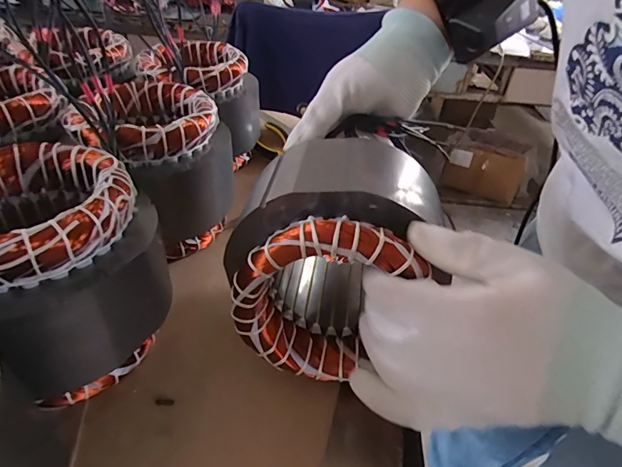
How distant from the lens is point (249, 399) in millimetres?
282

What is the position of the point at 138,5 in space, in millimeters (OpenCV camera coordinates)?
(-907, -1195, 2089)

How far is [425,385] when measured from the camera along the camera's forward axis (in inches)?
8.02

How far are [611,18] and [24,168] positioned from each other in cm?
36.2

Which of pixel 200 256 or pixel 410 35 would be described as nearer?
pixel 410 35

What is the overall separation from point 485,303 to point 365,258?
62 millimetres

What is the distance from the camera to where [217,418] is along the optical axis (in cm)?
27.2

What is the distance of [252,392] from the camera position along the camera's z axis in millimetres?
286

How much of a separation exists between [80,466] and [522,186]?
2.358 metres

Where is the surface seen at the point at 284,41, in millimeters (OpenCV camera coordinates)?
(-70, -514, 1069)

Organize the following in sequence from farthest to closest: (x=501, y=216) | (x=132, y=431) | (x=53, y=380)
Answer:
(x=501, y=216) → (x=132, y=431) → (x=53, y=380)

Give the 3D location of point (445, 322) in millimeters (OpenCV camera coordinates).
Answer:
(64, 42, 191)

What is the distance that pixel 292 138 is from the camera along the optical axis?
11.70 inches

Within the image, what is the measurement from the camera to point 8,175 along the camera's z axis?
28.1 cm

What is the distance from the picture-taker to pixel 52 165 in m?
0.289

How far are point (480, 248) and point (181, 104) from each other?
1.086 ft

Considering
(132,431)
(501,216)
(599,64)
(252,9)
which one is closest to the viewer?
(599,64)

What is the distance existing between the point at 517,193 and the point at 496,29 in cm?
215.1

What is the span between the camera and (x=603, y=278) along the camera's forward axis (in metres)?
0.299

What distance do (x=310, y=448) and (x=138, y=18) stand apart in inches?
88.68

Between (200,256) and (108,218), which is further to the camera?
(200,256)

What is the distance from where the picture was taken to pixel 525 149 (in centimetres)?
232.2

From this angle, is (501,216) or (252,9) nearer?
(252,9)
